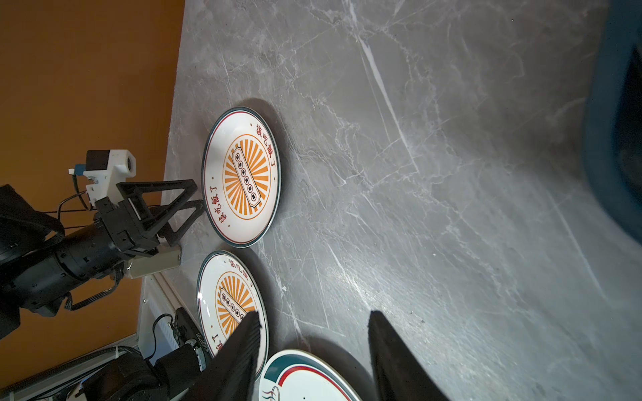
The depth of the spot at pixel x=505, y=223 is 6 inches.
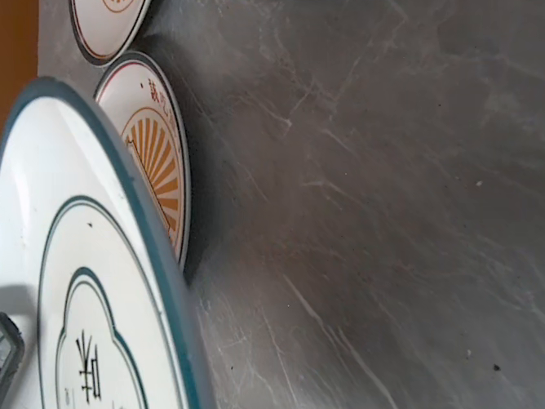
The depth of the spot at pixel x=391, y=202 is 8 inches.
